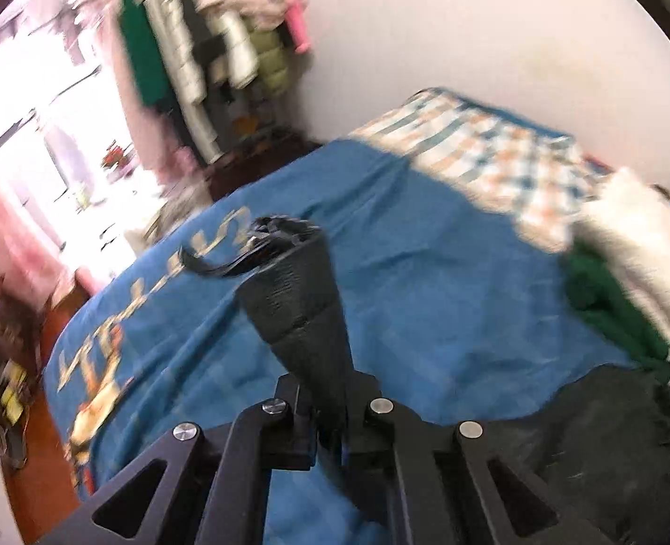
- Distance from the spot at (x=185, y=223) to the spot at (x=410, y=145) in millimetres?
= 511
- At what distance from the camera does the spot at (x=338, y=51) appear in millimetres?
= 1061
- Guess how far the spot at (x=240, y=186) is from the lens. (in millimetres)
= 1389
